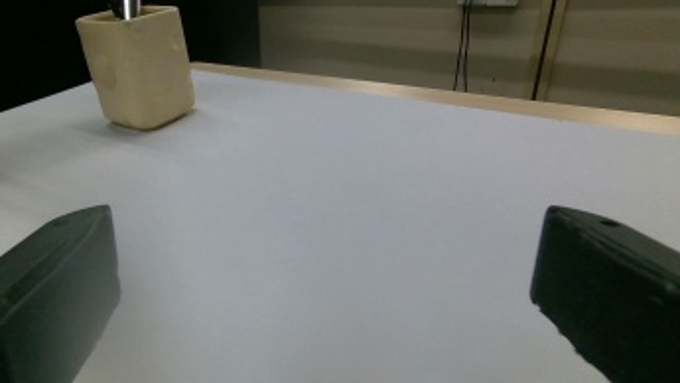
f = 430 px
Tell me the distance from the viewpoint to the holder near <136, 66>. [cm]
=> 39.9 centimetres
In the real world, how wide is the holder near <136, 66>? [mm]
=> 94 millimetres
